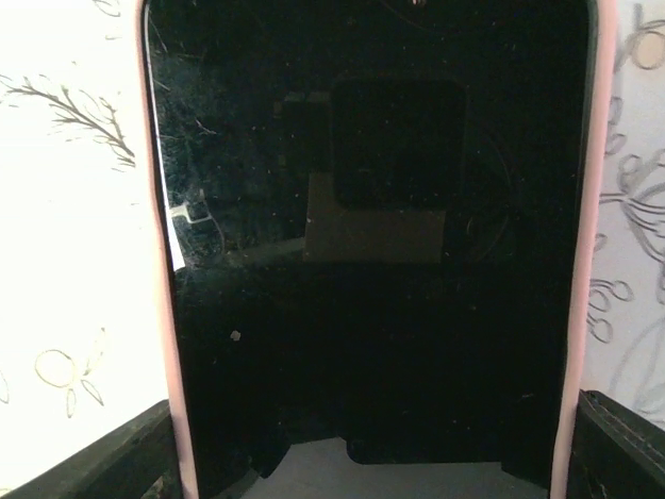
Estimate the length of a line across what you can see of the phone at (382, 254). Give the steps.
Physical size ≈ 7.2 cm
Endpoints: (180, 254), (591, 254)
Apparent size = 591 - 180 = 411 px
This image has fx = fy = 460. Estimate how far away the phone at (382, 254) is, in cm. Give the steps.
Depth = focal length * physical size / apparent size = 460 * 7.2 / 411 = 8.1 cm
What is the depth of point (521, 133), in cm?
7.5
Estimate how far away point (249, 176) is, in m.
0.075
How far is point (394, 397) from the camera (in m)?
0.086
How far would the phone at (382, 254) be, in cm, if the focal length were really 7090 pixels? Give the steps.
Depth = focal length * physical size / apparent size = 7090 * 7.2 / 411 = 124.2 cm
